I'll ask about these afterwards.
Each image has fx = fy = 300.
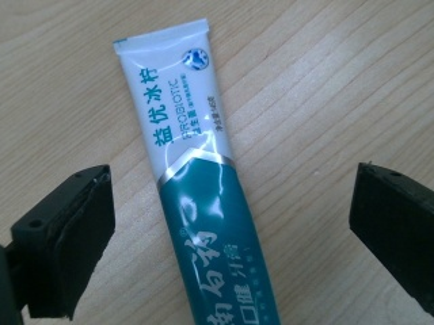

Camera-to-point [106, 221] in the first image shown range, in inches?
3.6 in

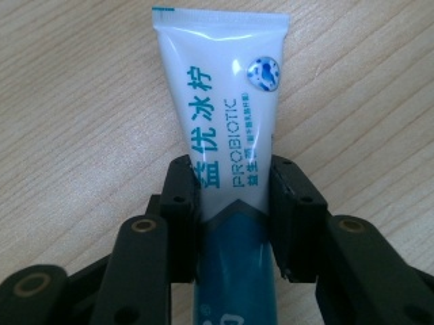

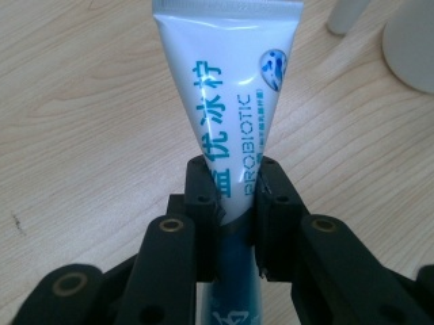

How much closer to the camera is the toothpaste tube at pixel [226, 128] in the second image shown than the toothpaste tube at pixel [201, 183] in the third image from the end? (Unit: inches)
1.4 in

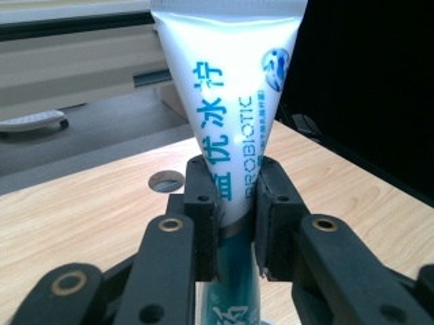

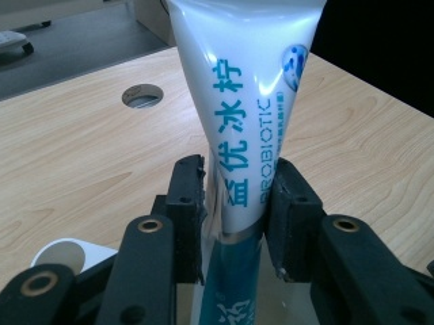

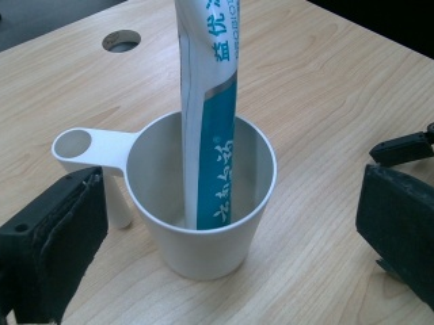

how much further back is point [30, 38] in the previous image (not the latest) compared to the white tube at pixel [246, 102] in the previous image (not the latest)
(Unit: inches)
64.6 in

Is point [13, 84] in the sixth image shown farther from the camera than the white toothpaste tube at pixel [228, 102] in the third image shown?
Yes

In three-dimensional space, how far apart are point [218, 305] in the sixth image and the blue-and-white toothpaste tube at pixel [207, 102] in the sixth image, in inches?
5.6 in

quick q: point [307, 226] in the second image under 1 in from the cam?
No

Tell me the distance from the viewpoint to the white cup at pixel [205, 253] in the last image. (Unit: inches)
5.9 in

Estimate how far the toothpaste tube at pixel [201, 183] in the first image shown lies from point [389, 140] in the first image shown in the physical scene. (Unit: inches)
3.4 in

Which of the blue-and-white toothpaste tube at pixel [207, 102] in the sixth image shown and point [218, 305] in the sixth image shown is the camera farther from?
Point [218, 305] in the sixth image shown

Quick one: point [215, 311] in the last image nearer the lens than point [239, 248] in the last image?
No

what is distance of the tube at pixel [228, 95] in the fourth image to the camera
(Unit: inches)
3.1 in

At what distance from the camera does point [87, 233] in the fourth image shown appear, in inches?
12.6 in

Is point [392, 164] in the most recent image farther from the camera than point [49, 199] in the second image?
Yes

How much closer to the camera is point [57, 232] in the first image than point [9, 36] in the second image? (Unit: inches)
1.8 in

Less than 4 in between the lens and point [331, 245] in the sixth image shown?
No

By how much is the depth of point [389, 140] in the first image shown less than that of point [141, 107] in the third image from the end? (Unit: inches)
75.8 in

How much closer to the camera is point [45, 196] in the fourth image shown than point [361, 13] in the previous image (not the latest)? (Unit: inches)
30.2 in

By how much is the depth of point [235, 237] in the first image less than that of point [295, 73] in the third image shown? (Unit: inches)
3.8 in

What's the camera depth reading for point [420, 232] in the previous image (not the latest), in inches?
9.4 in

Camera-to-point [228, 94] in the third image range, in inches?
3.2 in

